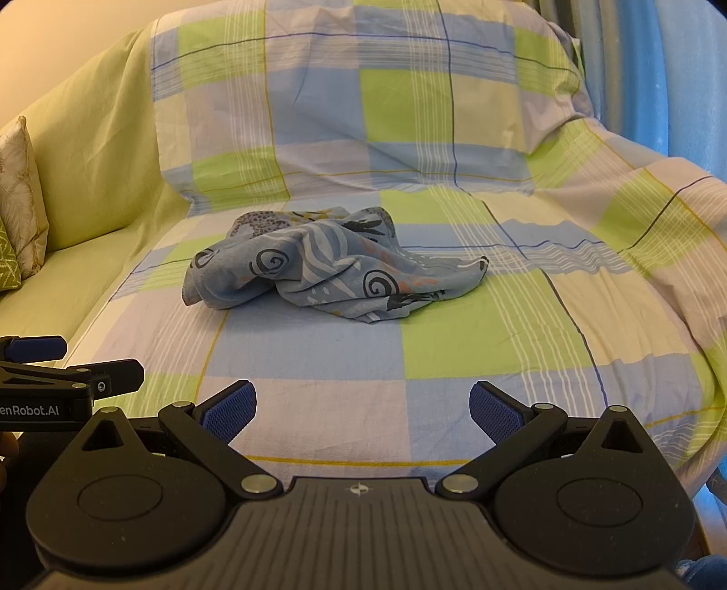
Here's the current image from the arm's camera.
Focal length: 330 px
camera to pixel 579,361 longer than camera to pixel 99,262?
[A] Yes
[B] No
B
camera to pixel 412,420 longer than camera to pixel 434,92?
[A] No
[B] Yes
A
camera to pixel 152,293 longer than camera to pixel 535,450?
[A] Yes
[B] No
A
